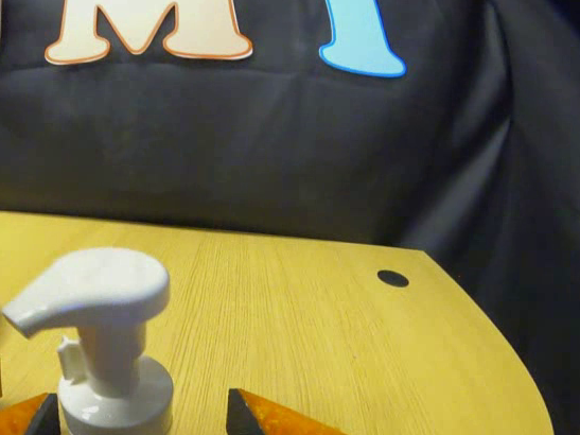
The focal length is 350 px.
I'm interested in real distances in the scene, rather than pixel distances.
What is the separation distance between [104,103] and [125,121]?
0.05 metres

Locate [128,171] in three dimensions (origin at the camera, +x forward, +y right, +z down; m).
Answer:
(0.524, -0.269, -0.095)

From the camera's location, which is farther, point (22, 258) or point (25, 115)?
point (25, 115)

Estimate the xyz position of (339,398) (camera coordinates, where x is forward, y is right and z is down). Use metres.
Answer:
(0.265, 0.062, 0.175)

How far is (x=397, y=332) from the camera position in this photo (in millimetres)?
385

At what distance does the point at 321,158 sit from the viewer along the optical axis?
1.923 ft

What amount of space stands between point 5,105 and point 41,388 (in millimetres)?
569

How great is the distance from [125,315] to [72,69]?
57.8 cm

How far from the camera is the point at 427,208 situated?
664mm

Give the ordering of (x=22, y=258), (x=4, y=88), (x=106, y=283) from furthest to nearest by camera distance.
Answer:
1. (x=4, y=88)
2. (x=22, y=258)
3. (x=106, y=283)

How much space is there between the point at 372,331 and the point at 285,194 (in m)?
0.31

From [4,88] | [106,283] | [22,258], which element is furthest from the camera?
[4,88]

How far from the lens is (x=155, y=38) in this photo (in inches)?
18.57

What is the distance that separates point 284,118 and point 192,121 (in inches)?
6.09

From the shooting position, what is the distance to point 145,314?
8.4 cm

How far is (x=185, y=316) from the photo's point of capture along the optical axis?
1.101 feet

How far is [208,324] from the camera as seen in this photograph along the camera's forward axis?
0.33 meters

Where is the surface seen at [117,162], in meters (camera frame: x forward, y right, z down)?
(0.515, -0.287, -0.113)

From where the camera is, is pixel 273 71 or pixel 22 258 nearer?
pixel 22 258

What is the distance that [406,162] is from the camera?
621mm

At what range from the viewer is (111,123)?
49.1 cm

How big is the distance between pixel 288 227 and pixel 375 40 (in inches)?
17.65

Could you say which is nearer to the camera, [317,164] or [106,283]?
[106,283]
